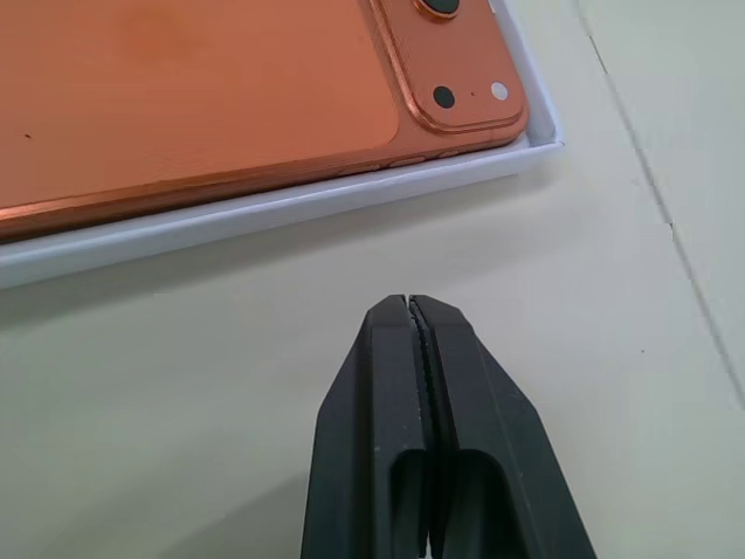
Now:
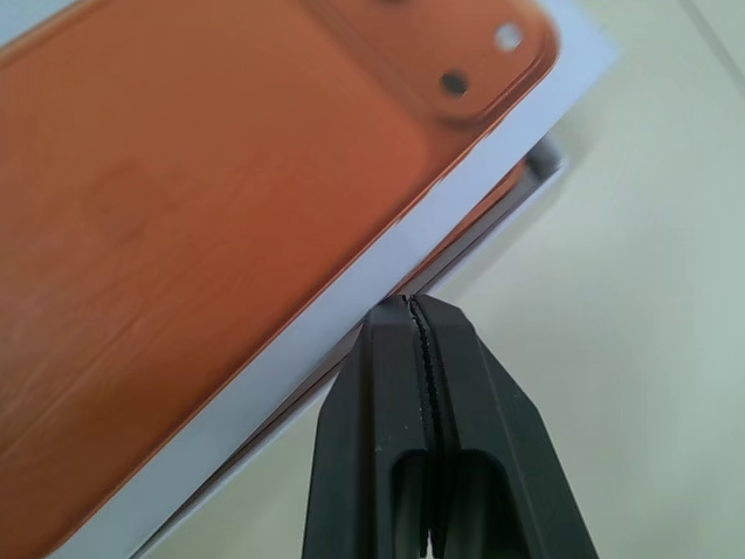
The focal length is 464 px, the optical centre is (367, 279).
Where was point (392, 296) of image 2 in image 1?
moved
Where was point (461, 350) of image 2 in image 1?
on the gripper
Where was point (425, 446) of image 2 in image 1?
on the gripper
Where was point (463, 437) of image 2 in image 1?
on the gripper
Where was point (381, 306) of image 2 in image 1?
on the gripper
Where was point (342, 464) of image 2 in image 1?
on the gripper
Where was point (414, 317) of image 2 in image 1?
on the gripper
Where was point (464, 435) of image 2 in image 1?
on the gripper
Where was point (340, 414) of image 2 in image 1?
on the gripper
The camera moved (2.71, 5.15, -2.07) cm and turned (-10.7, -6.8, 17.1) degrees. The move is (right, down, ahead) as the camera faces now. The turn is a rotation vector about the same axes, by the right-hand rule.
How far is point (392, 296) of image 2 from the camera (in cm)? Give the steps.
In image 1: it moved, so can't triangulate
Estimated depth ~ 9.7 cm
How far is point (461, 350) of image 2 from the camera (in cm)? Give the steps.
In image 1: it moves with the camera, so can't triangulate
Estimated depth ~ 7.3 cm
